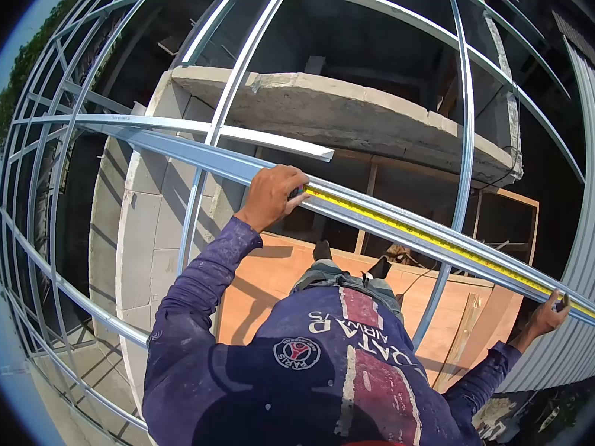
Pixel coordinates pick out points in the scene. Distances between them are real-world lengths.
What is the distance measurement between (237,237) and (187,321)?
16.8 centimetres

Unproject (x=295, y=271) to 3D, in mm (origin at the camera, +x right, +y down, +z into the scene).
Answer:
(-17, 317, 1473)

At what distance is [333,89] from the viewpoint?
0.789 meters

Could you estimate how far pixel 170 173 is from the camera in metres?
1.044

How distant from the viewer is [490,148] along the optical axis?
30.86 inches

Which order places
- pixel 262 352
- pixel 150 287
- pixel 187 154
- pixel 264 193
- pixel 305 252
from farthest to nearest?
pixel 305 252
pixel 150 287
pixel 187 154
pixel 264 193
pixel 262 352

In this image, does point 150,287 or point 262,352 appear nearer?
point 262,352

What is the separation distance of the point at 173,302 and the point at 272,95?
2.964ft

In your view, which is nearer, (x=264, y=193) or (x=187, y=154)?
(x=264, y=193)

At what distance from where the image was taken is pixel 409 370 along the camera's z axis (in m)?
0.229

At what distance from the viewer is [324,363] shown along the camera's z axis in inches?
7.56

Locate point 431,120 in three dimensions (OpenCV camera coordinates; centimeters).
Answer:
(58.0, -44.6, 79.3)

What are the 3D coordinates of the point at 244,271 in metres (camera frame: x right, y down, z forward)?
(-0.380, 0.347, 1.584)

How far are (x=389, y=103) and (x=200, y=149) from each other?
2.434 ft

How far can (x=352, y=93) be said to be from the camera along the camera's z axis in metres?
0.790

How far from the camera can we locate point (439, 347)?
1.143 m

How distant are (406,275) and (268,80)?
4.303ft

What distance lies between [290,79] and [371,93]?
33.7cm

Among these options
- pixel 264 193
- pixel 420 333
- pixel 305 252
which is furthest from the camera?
pixel 305 252

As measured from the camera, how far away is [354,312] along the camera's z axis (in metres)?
0.376

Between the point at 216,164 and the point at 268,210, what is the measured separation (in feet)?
1.110

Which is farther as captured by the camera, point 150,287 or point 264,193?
point 150,287

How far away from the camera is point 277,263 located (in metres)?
1.528
